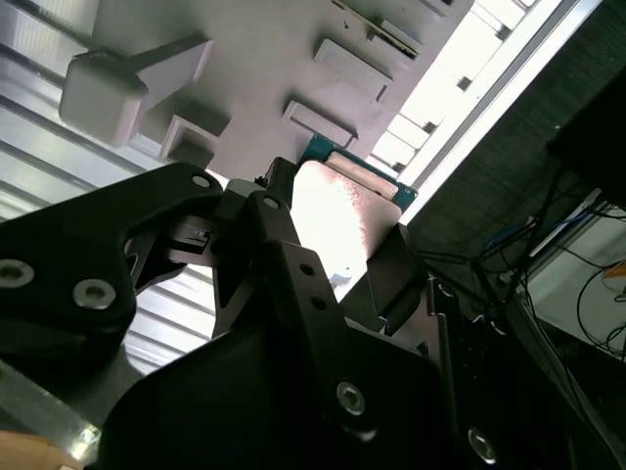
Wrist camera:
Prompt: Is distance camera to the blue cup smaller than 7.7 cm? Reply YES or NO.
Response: This photo doesn't show any blue cup.

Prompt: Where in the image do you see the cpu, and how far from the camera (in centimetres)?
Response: <336, 220>, 15 cm

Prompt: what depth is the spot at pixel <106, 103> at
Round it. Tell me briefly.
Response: That's 16 cm.

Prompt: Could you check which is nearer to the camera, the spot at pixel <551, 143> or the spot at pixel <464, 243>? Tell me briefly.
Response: It's the spot at pixel <551, 143>.

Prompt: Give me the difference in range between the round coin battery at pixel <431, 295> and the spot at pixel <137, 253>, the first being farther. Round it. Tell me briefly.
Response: I can't find the round coin battery in this picture.

